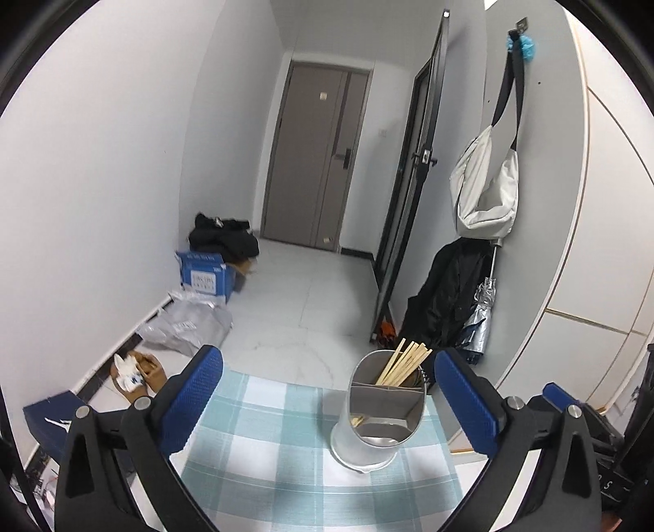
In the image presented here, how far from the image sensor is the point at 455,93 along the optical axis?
81.3 centimetres

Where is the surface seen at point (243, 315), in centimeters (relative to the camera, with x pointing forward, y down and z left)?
(133.5, 19.7, 45.5)

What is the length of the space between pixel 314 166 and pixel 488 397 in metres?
2.539

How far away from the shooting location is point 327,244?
8.681 feet

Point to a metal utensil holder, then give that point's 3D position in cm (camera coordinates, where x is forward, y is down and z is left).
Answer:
(378,409), at (31.8, 18.3, -7.4)

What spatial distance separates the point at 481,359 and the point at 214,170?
168.6 centimetres

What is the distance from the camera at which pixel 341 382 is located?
102.4 cm

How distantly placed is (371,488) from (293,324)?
1.108 m

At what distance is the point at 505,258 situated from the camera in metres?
0.524

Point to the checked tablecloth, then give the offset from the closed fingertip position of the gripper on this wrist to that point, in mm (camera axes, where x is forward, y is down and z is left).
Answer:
(265, 450), offset (185, 227, 92)

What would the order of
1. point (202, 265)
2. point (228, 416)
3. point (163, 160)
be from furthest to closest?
point (202, 265) > point (163, 160) > point (228, 416)

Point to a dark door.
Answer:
[314,163]

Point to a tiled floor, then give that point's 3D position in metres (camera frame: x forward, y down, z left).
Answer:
[310,298], at (1.653, 0.127, 0.097)

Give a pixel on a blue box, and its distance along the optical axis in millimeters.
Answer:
(204, 278), 1280 millimeters

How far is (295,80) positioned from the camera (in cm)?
194.0

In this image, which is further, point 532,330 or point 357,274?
point 357,274

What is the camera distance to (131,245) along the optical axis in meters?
0.802

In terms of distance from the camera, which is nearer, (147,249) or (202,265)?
(147,249)

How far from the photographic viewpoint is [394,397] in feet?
1.011

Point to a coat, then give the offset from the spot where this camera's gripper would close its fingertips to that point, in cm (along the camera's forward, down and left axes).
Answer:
(449, 294), offset (43.6, 0.3, -30.5)

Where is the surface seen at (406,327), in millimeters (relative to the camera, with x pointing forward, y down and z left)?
(822, 166, -278)

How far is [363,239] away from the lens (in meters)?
2.581

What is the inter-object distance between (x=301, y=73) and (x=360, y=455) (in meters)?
2.832
